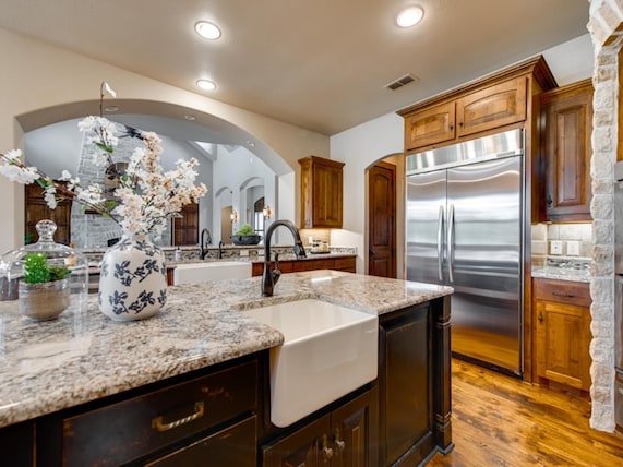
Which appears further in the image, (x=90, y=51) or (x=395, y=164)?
(x=395, y=164)

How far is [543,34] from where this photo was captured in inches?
96.7

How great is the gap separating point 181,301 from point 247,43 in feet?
7.65

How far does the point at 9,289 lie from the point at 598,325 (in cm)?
302

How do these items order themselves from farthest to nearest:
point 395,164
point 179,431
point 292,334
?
point 395,164 > point 292,334 > point 179,431

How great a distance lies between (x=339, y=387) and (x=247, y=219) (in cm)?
808

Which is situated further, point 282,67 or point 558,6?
point 282,67

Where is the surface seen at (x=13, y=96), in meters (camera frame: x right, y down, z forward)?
(-2.51, -1.16, 2.40)

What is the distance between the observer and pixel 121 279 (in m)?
0.96

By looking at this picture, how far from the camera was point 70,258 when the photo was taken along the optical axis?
1071mm

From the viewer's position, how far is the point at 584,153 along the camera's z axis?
7.61 feet

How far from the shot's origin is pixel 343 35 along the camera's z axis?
8.01 ft

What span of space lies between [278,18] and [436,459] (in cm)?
315

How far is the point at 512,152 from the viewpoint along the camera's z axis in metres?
2.44

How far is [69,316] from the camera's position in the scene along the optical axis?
1.03 meters

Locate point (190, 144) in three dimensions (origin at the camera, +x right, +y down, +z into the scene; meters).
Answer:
(-3.78, -2.77, 8.94)

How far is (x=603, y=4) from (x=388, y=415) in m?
2.57

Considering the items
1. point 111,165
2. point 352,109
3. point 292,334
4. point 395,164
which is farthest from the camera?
point 395,164

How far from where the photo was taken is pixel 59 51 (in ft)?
8.43

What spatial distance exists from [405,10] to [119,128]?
7.78 metres

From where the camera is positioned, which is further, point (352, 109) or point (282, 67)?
point (352, 109)

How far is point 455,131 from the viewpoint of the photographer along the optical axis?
282 centimetres

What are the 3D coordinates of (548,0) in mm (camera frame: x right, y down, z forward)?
(1686, -1661, 2082)
